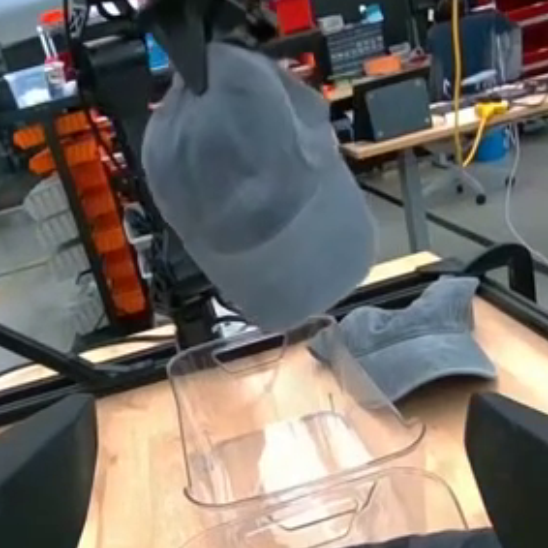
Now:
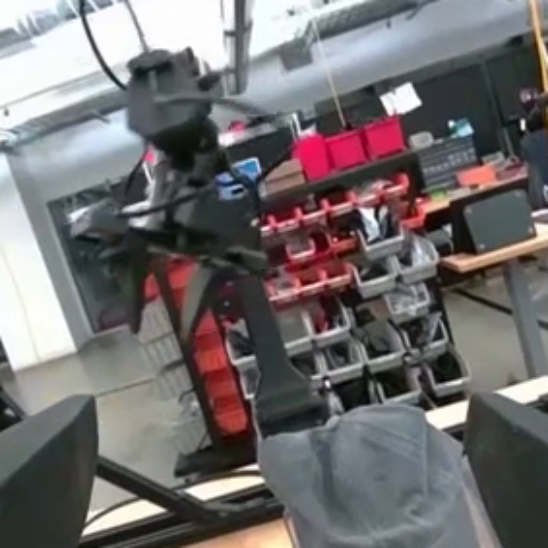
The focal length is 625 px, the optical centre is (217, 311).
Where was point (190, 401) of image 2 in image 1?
[88, 282]
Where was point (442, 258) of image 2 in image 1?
[342, 144]
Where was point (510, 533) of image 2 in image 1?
on the gripper
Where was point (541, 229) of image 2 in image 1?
[436, 120]
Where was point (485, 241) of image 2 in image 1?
[383, 128]
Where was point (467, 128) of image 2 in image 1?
[377, 15]
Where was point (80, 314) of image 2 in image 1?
out of view
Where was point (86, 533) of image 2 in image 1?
out of view
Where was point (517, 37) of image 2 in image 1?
out of view
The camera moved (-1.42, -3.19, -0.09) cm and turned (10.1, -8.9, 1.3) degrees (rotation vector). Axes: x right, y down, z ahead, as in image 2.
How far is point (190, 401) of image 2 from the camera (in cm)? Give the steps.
Match in image 1: (88, 282)
Lens distortion: small
Corrected for the turn = (88, 282) rotated by (-10.1, 8.9, -1.3) degrees = (187, 394)
Disparity in y = 394 − 401 = -7 px, too small to triangulate
Depth ≈ 306.6 cm
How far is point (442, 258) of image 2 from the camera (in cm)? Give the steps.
Match in image 1: (342, 144)
Lens distortion: small
Corrected for the turn = (342, 144) rotated by (-10.1, 8.9, -1.3) degrees = (439, 250)
Disparity in y = 250 − 258 = -8 px, too small to triangulate
Depth ≈ 239.5 cm
